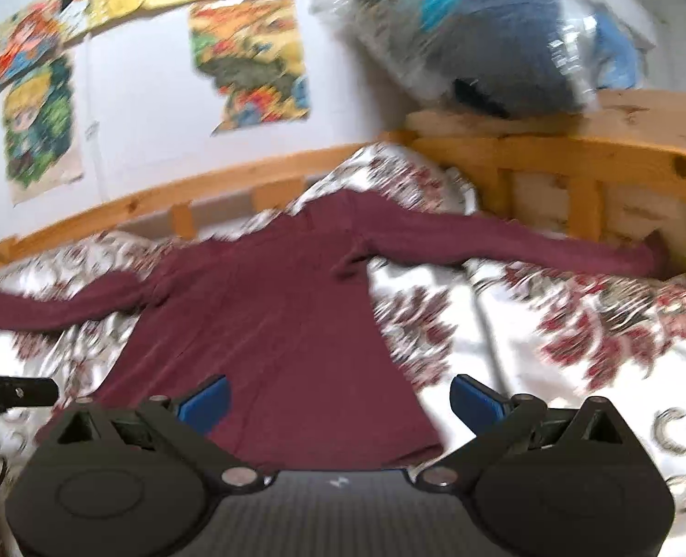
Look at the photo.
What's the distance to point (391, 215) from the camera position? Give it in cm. 50.4
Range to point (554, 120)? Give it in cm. 36.2
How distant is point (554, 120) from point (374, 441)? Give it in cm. 44.5
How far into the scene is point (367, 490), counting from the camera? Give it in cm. 5.1
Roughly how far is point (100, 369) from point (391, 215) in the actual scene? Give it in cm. 46.8
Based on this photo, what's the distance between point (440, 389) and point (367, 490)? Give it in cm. 22.1
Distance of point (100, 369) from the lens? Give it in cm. 35.7
